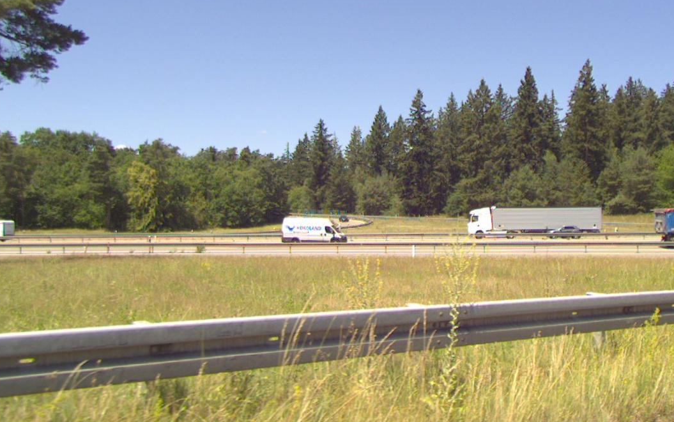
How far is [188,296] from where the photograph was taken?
9.74 m

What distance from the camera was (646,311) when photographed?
547 centimetres

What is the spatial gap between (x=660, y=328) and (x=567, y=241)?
54209mm

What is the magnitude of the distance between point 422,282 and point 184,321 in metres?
7.17

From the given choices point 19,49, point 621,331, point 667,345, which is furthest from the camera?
point 19,49

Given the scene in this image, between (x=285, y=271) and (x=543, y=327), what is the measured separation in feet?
32.7

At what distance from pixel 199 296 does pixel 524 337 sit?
551cm

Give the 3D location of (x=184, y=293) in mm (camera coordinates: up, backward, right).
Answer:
(-1289, -10491, -2452)

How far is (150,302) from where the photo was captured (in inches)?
359

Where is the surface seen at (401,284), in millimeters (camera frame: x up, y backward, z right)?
(-1595, -14190, 1487)

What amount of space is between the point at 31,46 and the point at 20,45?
739mm

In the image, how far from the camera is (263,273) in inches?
566

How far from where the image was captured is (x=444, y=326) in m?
4.46

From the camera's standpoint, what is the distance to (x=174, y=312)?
8.68 metres

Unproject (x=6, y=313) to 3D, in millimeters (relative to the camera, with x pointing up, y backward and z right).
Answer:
(-1279, -8518, -4269)

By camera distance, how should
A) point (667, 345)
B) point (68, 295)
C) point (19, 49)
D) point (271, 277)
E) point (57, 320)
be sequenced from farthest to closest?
point (19, 49) > point (271, 277) > point (68, 295) > point (57, 320) > point (667, 345)

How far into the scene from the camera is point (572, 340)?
5614mm

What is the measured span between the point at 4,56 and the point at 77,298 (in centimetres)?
2522

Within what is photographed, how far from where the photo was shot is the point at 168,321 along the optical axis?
812 cm

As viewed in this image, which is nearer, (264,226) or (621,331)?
(621,331)

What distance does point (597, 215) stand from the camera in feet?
255

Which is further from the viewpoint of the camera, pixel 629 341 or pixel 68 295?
pixel 68 295

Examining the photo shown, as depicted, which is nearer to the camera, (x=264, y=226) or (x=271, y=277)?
(x=271, y=277)
